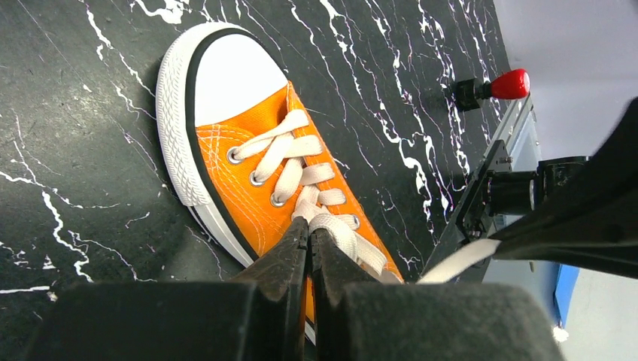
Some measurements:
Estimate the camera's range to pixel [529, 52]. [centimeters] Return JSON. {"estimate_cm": 57.7}
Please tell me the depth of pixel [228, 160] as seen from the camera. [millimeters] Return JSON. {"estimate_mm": 165}
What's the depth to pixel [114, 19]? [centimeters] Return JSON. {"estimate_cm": 16.5}
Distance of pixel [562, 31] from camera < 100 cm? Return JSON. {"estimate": true}
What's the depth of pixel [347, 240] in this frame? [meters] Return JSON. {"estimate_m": 0.147}
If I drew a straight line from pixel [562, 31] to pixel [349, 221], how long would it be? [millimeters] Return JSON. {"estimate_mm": 588}
